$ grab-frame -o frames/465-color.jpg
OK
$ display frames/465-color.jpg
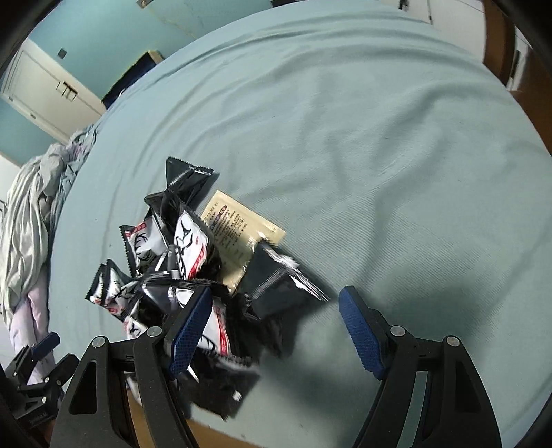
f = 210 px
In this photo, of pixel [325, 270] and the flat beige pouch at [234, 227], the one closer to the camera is pixel [325, 270].
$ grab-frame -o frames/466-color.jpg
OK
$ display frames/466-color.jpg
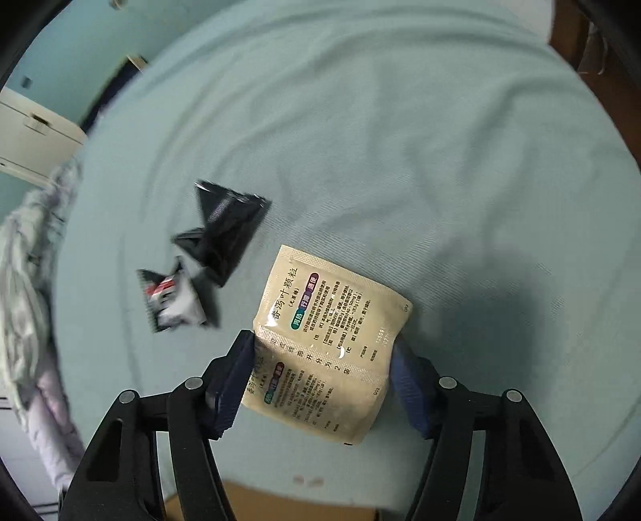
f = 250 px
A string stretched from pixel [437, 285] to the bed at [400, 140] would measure 9 cm.
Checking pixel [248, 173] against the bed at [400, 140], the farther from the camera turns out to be pixel [248, 173].
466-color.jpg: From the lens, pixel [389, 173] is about 14 cm away.
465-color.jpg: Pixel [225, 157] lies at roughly 20 cm from the camera.
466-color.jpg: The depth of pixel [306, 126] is 16 cm.
